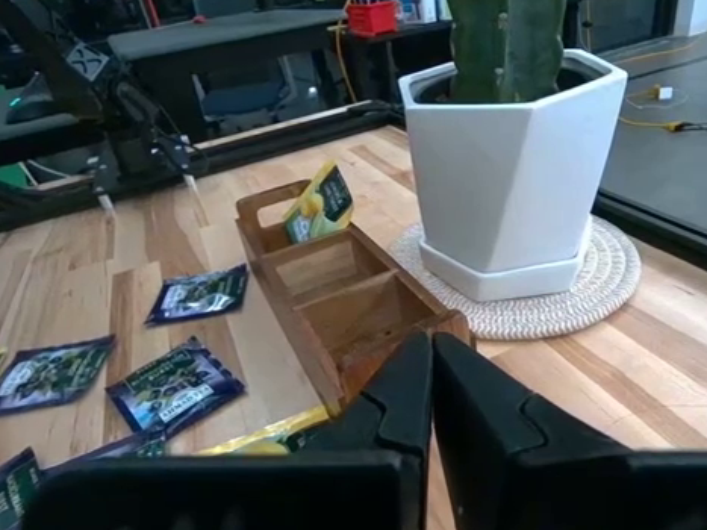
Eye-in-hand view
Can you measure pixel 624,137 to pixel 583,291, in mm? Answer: 3123 millimetres
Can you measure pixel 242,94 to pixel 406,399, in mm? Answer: 2368 millimetres
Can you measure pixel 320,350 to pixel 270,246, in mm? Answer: 193 millimetres
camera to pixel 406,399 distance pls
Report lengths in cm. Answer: 7.1 centimetres
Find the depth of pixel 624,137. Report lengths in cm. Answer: 291.9 centimetres
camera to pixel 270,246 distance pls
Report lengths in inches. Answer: 17.0 inches
